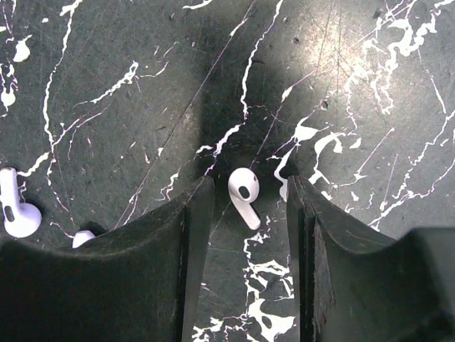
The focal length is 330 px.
The white earbud near [244, 185] lies roughly 0.4cm from the fingertips.
